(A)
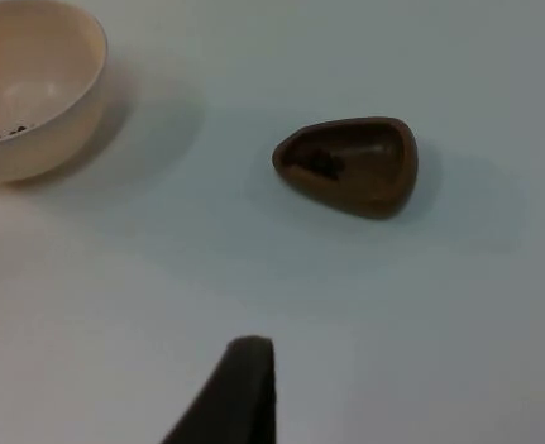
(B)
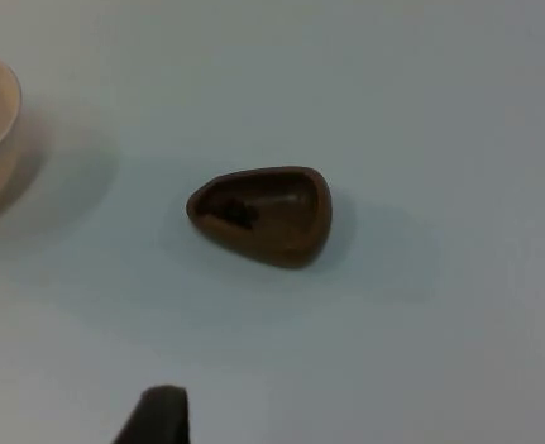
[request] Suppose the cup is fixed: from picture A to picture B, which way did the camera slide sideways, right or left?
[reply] Right.
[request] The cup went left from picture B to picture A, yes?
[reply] No.
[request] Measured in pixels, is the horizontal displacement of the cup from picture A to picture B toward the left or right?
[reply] Left.
